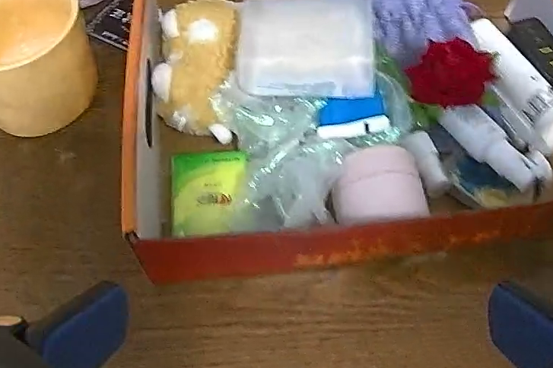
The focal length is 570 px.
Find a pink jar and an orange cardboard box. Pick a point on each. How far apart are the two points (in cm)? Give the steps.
Pink jar: at (381, 184), depth ≈ 31.6 cm
Orange cardboard box: at (377, 247), depth ≈ 32.0 cm
Gap across the image ≈ 3.6 cm
Depth gap = 32.0 - 31.6 = 0.4 cm
Distance = √(gap across the image² + depth gap²) = √(3.6² + 0.4²) = 3.6 cm
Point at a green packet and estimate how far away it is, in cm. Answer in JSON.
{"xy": [210, 194], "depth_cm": 34.0}
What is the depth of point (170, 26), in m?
0.372
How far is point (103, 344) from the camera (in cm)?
12.1
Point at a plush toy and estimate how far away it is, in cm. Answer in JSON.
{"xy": [195, 68], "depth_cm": 35.3}
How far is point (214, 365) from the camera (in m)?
0.302
